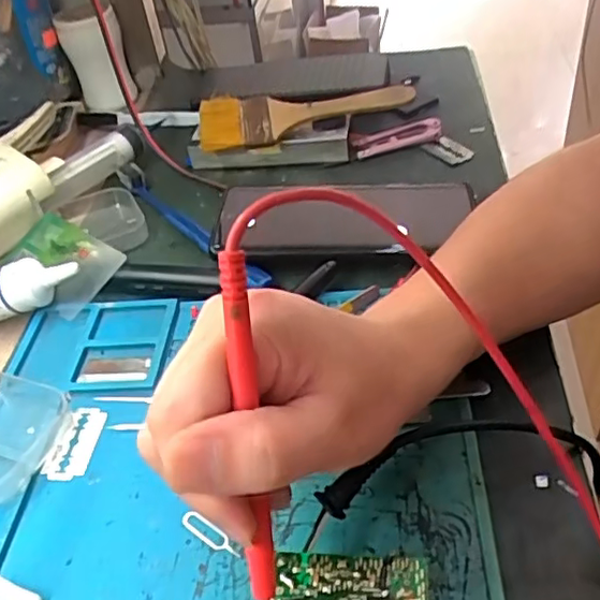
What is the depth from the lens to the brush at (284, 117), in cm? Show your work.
Opposite edges: (199, 111), (416, 96)
True size across the view ≈ 16.8 cm
Size in the image = √((416 − 199)² + (111 − 96)²) = 218 px
Focal length ≈ 640 px
Distance = focal length × true size ÷ size in the image = 640 × 16.8 ÷ 218 = 49.3 cm
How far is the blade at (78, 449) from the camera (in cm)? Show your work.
Opposite edges: (94, 407), (57, 481)
True size across the view ≈ 4.1 cm
Size in the image = √((94 − 57)² + (481 − 407)²) = 83 px
Distance = focal length × true size ÷ size in the image = 640 × 4.1 ÷ 83 = 31.6 cm
